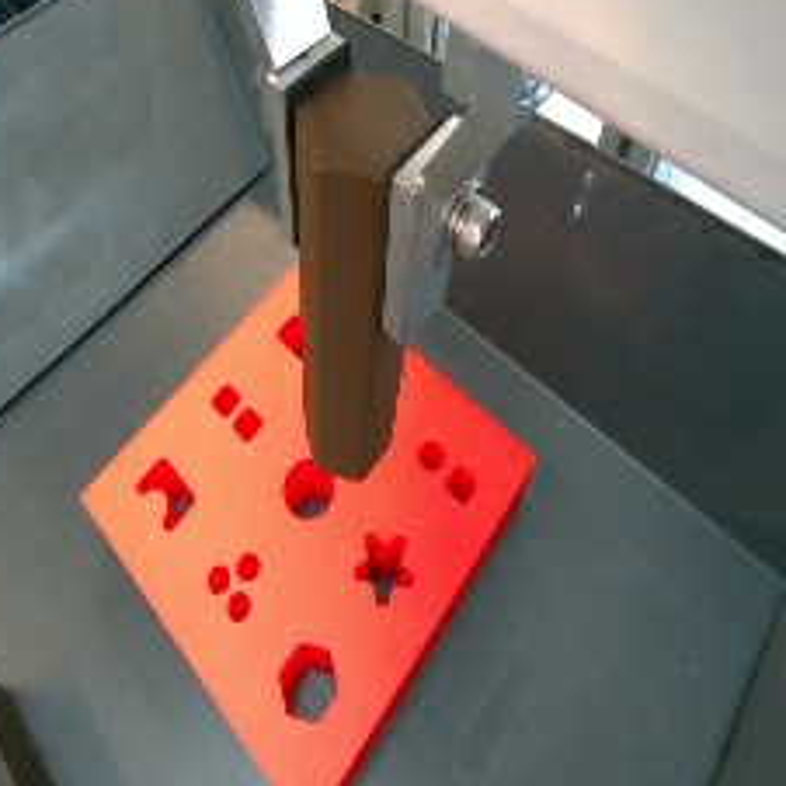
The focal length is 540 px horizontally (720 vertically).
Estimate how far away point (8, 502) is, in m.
0.445
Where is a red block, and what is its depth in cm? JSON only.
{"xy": [273, 575], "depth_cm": 35.2}
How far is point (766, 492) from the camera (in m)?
0.355
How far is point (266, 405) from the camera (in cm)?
41.0
